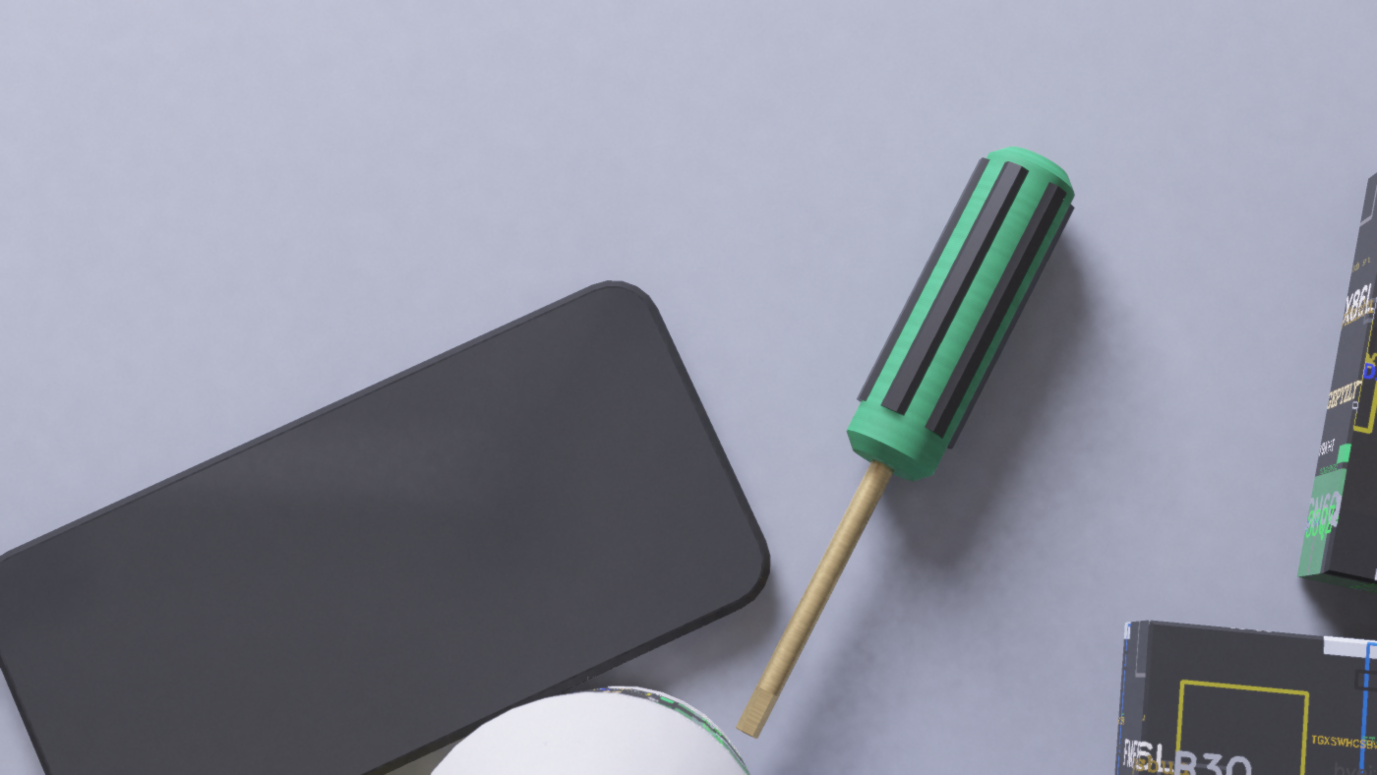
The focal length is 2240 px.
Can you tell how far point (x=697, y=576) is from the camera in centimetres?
Around 47.9 cm.

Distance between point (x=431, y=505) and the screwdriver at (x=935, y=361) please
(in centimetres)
Around 11.2 cm.

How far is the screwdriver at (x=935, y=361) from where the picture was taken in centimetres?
Around 47.1 cm.

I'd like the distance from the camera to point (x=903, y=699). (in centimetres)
Around 48.4 cm.

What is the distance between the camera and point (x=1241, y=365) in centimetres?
Around 49.2 cm.

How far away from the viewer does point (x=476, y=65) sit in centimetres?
Around 50.2 cm.

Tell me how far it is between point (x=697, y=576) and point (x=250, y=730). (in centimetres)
Around 10.1 cm.

